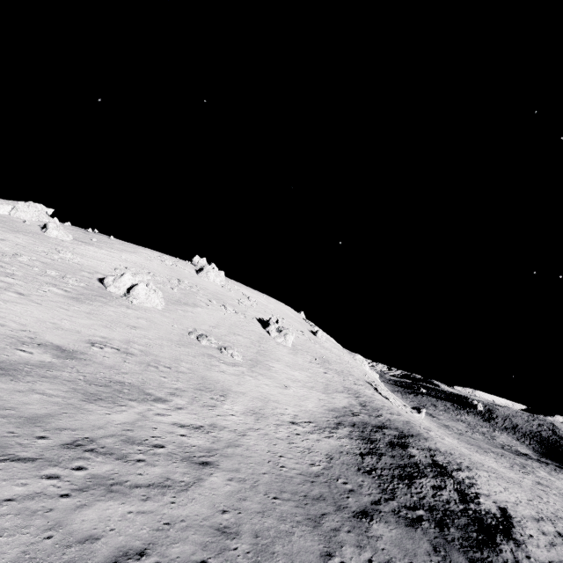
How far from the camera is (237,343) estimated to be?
122 ft

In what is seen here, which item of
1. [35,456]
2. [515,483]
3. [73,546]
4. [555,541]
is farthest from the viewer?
[515,483]

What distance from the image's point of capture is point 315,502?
44.1 feet

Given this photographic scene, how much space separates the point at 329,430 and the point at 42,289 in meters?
28.6

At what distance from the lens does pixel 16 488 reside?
8.56 m

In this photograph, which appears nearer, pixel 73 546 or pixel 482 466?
pixel 73 546

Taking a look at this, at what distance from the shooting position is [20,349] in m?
16.2

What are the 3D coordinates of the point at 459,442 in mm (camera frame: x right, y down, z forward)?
(31502, 28391, 49781)

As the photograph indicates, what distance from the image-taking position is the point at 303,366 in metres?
42.8

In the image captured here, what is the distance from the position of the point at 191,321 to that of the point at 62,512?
93.5ft

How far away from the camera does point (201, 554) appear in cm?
857

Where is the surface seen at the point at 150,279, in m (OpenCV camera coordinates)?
(-20.45, -0.34, 44.06)

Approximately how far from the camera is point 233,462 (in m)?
14.5

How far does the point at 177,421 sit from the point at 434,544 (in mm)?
14011

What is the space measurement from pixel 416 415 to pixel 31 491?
214 feet

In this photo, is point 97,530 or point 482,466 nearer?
point 97,530

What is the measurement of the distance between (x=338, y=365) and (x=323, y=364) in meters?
7.11

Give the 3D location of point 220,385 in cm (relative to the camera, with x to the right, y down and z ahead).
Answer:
(-522, 889, 2402)

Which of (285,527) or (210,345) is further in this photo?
(210,345)

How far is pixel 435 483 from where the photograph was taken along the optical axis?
19188mm

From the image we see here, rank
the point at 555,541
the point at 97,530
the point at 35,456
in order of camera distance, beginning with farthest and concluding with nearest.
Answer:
the point at 555,541
the point at 35,456
the point at 97,530

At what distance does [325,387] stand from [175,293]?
26.3m

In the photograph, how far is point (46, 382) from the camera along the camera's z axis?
14.5m
